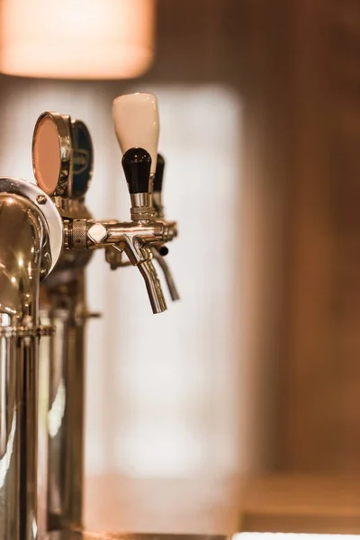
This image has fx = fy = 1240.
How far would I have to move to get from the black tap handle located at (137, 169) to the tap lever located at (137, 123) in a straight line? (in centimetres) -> approx. 5.4 centimetres
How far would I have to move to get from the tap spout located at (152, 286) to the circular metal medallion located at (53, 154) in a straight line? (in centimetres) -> approx. 19.4 centimetres
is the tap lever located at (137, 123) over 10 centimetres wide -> no
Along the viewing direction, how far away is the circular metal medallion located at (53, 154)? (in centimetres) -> approx. 137.6 centimetres
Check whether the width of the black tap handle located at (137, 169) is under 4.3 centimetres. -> yes
